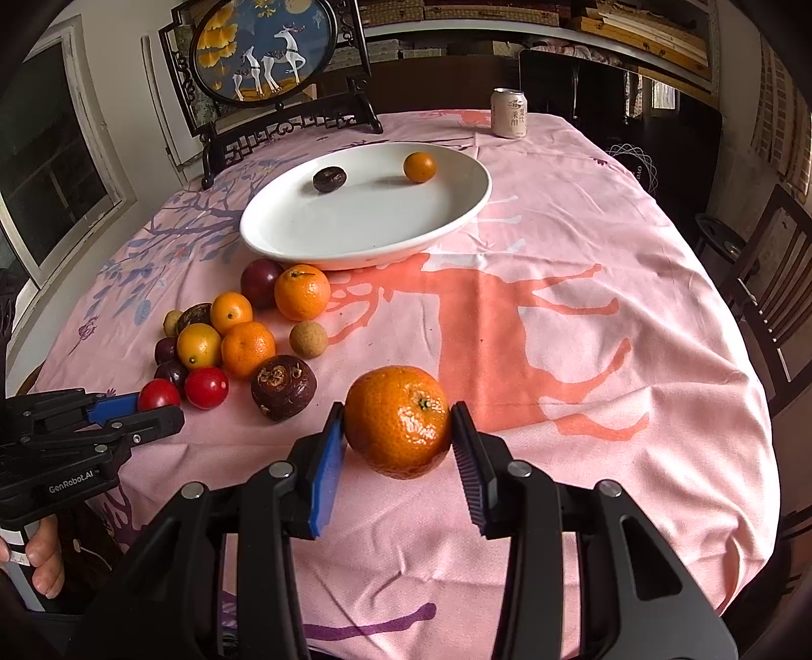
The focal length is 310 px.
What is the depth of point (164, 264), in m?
0.321
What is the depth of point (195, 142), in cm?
113.1
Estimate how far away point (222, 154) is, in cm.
51.6
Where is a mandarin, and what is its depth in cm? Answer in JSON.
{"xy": [399, 422], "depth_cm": 10.2}
